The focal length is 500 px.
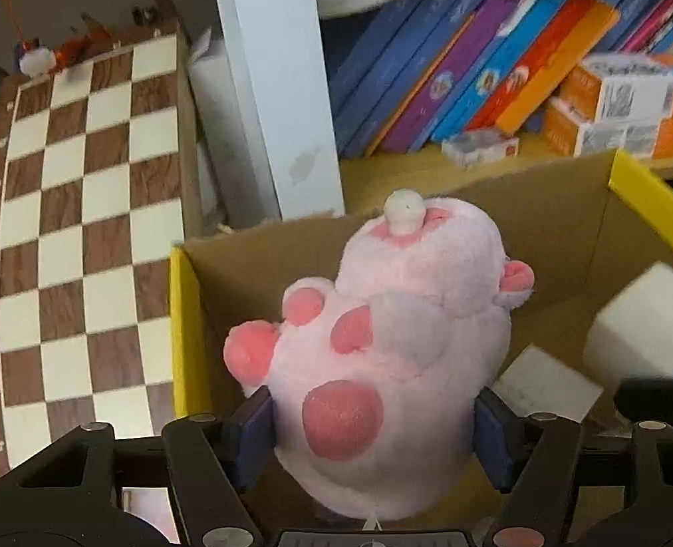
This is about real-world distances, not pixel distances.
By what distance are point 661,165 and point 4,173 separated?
501 mm

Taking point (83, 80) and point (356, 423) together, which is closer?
point (356, 423)

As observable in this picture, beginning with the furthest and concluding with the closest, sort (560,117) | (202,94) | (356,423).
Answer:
(560,117) > (202,94) > (356,423)

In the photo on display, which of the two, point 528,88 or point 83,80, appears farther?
point 528,88

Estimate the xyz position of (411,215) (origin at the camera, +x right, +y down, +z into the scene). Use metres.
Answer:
(0.022, -0.017, 0.143)

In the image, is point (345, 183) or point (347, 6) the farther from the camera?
point (345, 183)

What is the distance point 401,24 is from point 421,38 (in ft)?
0.062

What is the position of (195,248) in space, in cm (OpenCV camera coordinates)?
(-6.3, -1.1, 21.4)

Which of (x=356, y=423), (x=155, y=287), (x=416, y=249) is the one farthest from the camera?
(x=155, y=287)

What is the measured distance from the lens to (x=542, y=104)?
36.8 cm

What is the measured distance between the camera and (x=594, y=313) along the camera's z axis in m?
0.294

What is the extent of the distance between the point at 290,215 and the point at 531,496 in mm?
251

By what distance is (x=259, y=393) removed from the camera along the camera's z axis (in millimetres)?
131

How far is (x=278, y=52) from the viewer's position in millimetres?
232

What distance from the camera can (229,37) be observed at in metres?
0.244

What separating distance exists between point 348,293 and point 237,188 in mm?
260

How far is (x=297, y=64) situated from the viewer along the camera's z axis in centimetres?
23.8

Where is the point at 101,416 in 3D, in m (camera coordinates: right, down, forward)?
(-0.117, 0.070, 0.220)

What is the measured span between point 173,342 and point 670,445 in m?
0.156

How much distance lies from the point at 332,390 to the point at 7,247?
0.240 metres

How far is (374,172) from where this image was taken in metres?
0.371

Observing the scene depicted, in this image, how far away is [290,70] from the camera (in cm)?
24.0

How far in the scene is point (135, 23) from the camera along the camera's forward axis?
42.7 cm
